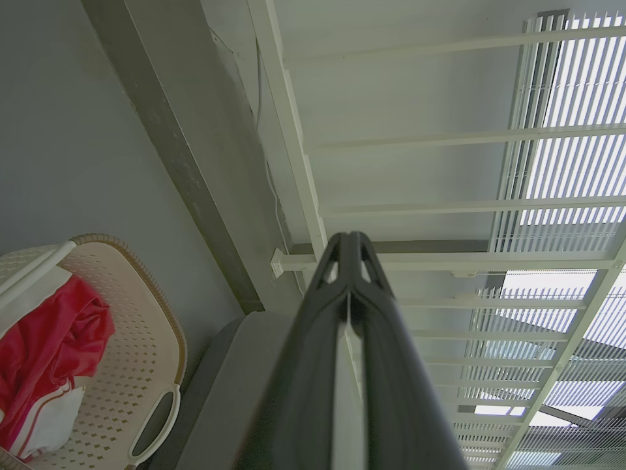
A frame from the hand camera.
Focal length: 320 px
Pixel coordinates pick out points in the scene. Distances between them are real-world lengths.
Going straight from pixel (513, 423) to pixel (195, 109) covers 1814 millimetres.
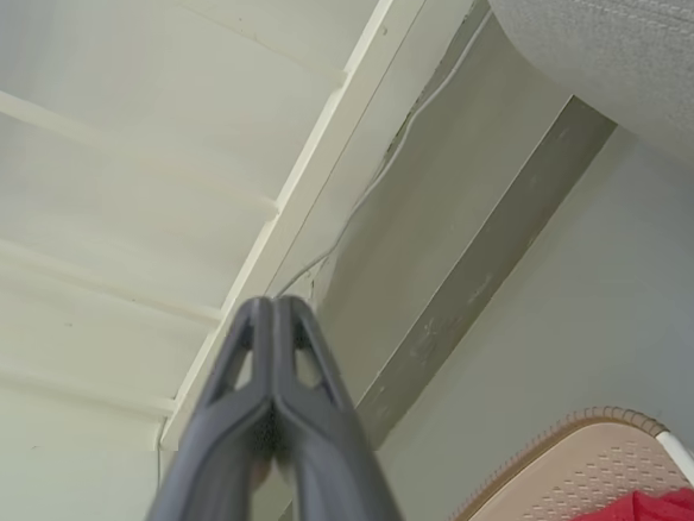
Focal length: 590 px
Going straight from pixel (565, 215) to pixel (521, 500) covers 337 millimetres.
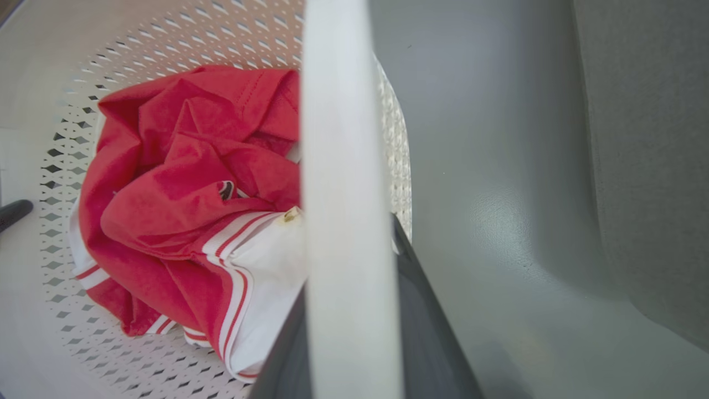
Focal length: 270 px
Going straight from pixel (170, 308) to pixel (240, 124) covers 113 millimetres.
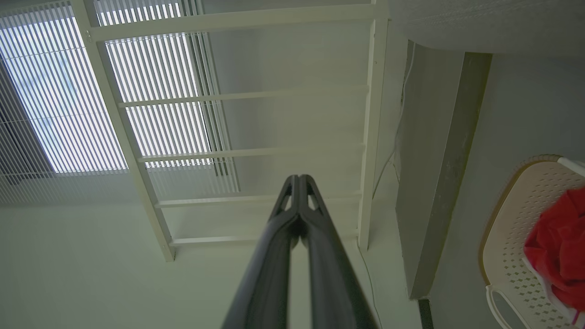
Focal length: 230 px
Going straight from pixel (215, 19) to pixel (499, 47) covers 654 millimetres.
